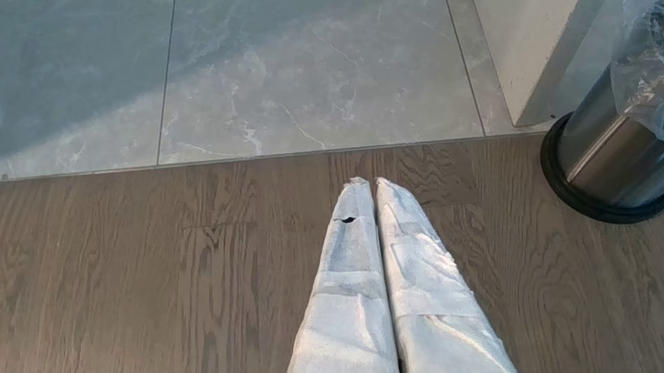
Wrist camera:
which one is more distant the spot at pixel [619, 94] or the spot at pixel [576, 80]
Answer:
The spot at pixel [576, 80] is more distant.
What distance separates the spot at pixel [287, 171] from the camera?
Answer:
Close to 33.8 inches.
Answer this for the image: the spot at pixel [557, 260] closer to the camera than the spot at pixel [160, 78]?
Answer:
yes
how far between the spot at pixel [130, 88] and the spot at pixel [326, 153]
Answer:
16.9 inches
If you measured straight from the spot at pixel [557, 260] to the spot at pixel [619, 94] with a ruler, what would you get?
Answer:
It's about 10.7 inches.
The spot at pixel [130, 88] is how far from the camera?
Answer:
It's 38.0 inches away.
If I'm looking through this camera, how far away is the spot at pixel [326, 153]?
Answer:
Roughly 34.5 inches from the viewpoint.
